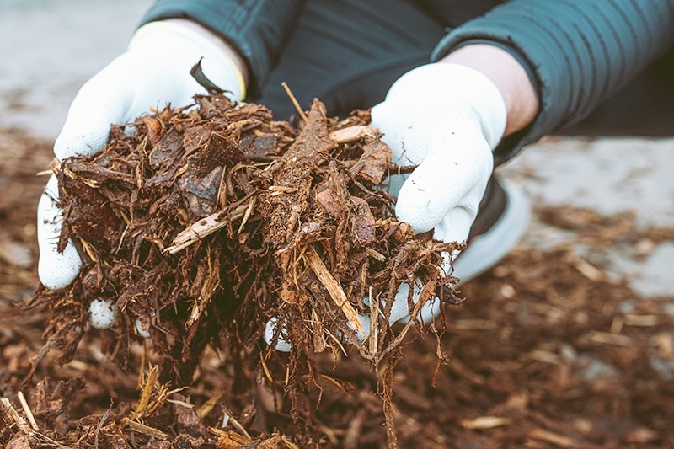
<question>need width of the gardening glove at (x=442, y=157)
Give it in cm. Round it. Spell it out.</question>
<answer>nine centimetres</answer>
